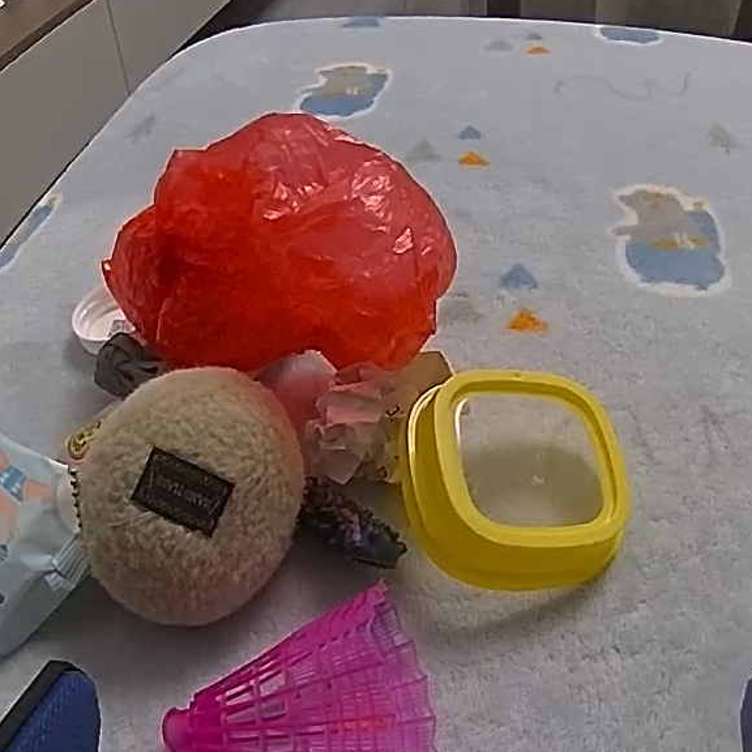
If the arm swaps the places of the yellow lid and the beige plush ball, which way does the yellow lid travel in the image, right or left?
Left

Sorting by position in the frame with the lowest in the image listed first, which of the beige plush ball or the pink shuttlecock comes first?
The pink shuttlecock

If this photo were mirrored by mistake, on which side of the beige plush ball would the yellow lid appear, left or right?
Left

